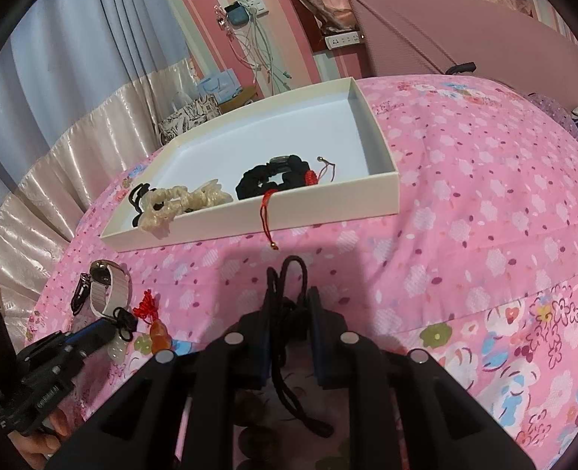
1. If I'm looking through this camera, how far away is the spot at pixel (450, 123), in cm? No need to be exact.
17 cm
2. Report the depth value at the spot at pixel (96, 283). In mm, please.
192 mm
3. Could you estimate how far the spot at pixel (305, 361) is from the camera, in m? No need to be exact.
0.10 m
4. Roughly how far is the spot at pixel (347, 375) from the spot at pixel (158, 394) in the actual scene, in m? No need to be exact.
0.06 m
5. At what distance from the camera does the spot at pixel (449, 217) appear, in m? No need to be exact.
0.12 m
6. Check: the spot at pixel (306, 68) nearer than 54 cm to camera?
no
